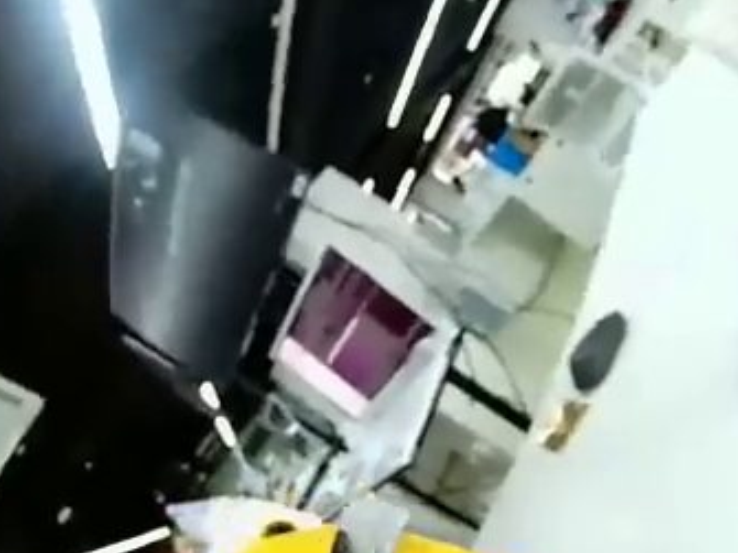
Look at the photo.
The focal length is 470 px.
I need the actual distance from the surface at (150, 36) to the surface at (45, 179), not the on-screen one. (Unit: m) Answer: Looks like 0.96 metres.
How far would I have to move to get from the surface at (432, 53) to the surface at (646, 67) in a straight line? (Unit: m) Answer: Around 3.90 metres, point to point.
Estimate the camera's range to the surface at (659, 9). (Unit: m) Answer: Roughly 1.62 metres from the viewpoint.
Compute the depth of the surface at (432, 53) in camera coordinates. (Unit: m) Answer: Around 5.06 metres.
